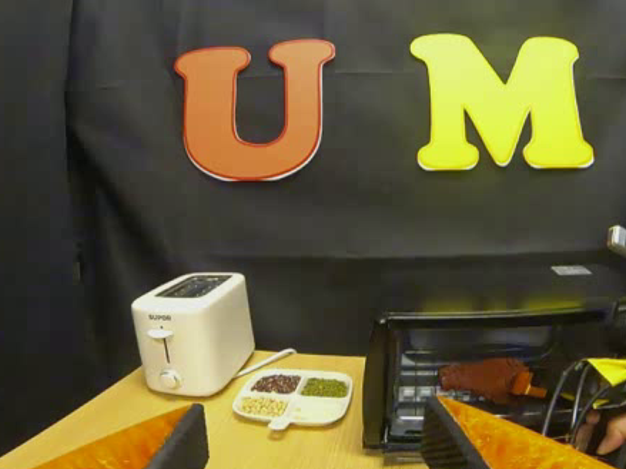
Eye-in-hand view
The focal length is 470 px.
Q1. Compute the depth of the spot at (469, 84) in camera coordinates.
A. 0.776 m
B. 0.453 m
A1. A.

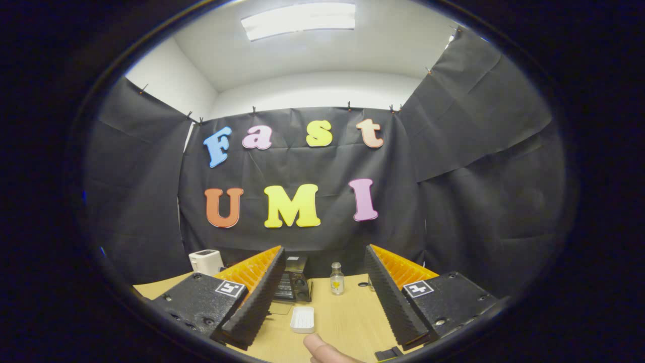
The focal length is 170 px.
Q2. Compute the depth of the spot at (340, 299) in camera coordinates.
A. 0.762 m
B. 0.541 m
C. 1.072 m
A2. B.

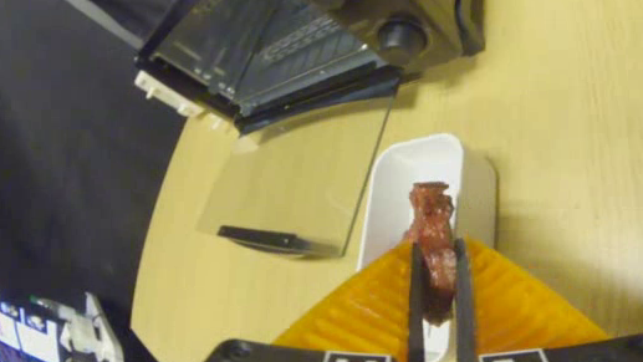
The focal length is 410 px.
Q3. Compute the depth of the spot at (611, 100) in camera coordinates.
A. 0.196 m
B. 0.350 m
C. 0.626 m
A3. A.

